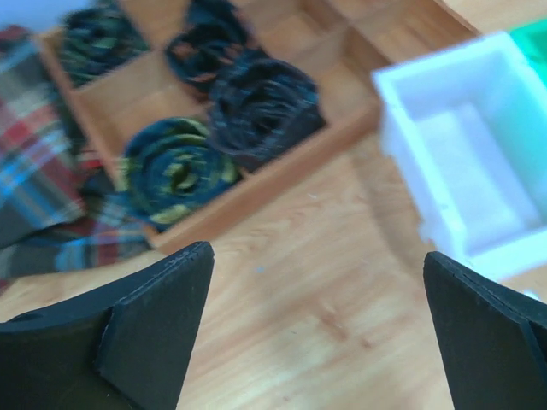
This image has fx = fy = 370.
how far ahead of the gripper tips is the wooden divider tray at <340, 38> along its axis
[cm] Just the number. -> 28.0
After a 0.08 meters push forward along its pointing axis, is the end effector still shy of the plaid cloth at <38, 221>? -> Yep
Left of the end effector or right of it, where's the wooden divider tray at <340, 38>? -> right
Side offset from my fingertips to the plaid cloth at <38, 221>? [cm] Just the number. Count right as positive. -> -24.0
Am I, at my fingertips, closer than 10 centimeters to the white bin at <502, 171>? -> Nope
